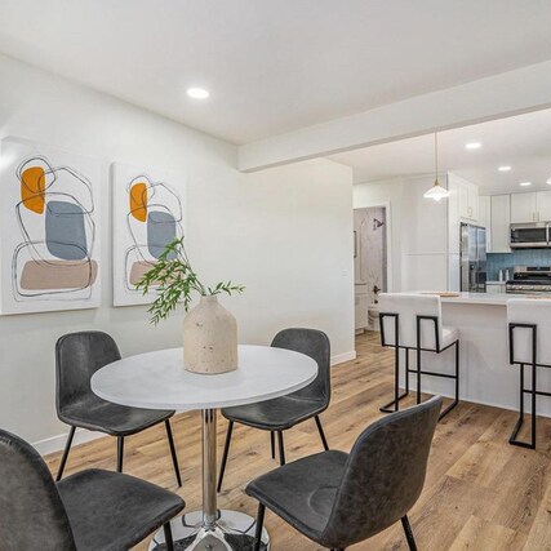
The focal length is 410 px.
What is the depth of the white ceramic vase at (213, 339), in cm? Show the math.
Opposite edges: (210, 295), (210, 375)
Actual size ≈ 33.2 cm
Size in the image = 375 - 295 = 80 px
Distance = focal length × actual size / size in the image = 410 × 33.2 / 80 = 170.2 cm
